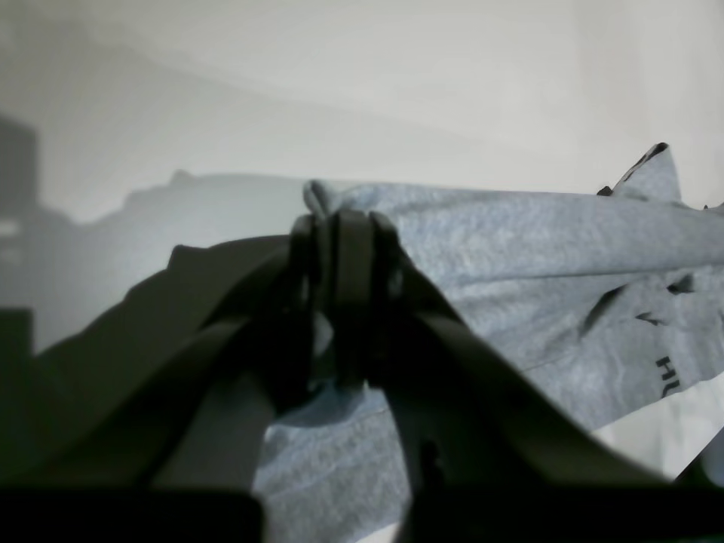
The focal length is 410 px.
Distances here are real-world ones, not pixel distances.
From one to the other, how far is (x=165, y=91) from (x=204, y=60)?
2.6 centimetres

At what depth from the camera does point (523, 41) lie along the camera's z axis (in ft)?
1.140

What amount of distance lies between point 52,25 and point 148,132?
56 millimetres

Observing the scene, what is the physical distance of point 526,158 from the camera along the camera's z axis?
333 millimetres

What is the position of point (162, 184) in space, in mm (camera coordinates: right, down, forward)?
(-91, -40, 181)

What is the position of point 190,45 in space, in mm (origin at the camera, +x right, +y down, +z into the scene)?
(-83, -110, 194)

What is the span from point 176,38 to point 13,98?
76 millimetres

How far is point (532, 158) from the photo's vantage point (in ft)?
1.104

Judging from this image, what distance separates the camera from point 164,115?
0.605 ft

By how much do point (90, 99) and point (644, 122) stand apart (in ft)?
1.606

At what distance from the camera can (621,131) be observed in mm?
410

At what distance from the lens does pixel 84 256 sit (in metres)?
0.162

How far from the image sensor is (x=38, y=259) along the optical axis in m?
0.154

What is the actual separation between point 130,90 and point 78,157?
39mm

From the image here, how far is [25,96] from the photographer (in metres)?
0.156

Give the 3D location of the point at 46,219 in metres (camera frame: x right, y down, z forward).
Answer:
(-0.128, -0.021, 0.156)

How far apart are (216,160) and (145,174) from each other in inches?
1.29

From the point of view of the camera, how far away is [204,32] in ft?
0.649
